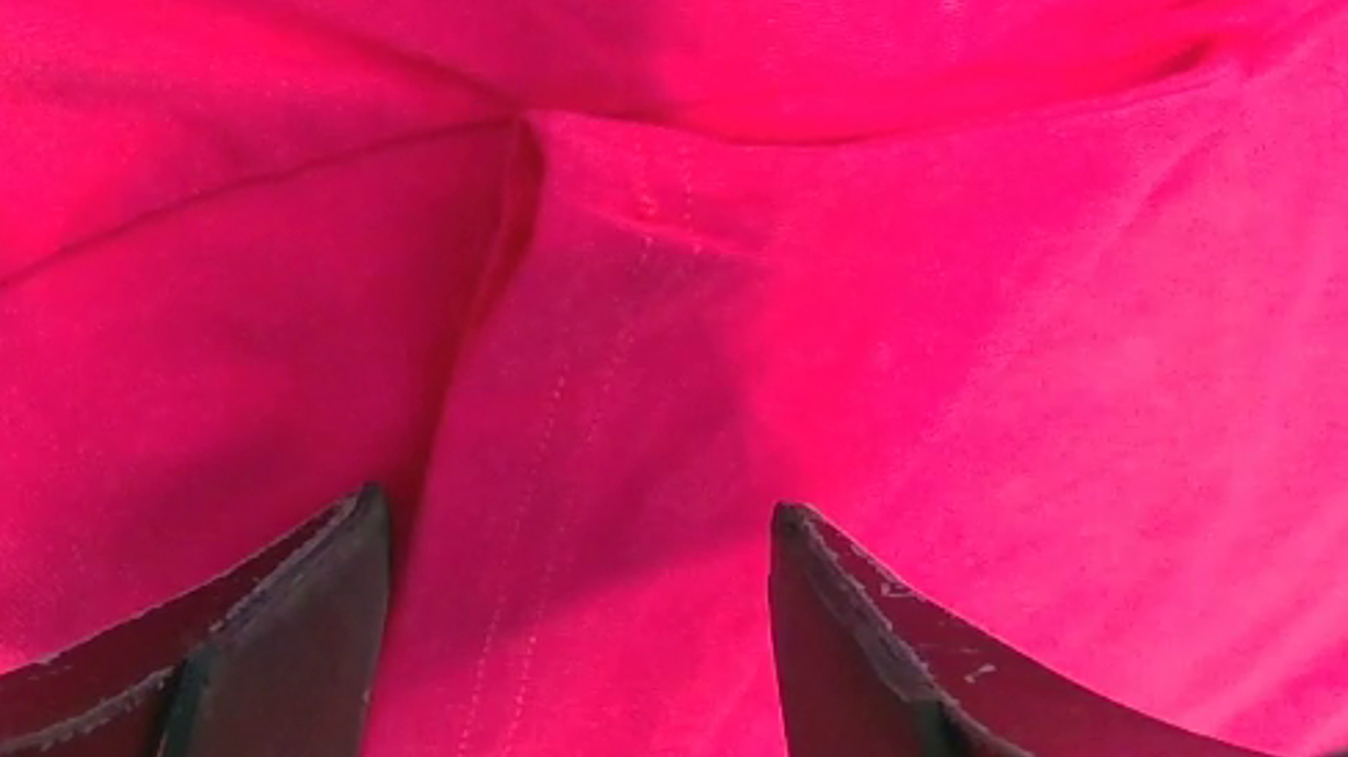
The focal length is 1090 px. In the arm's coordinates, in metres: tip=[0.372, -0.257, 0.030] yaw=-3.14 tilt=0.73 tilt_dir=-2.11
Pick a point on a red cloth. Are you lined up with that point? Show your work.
Red cloth: pixel (959, 136)
Going straight down, the gripper lands at: (551, 497)
Offset right in the image ≈ 0.061 m
Offset up in the image ≈ 0.051 m
Image right, in the arm's axes = (cos(yaw), sin(yaw)) = (cos(-3.14), sin(-3.14)) = (-1.000, -0.002)
Image up, in the arm's axes = (-sin(yaw), cos(yaw)) = (0.002, -1.000)
Move = offset right · image right + offset up · image up = 0.061 · (-1.000, -0.002) + 0.051 · (0.002, -1.000) = (-0.061, -0.051) m
Target = tip + move = (0.372, -0.257) + (-0.061, -0.051) = (0.311, -0.308) m
Distance to move = √((-0.061)² + (-0.051)²) = 0.080 m
Lined up (within 0.02 m)? 0.080 ≥ 0.02, so no
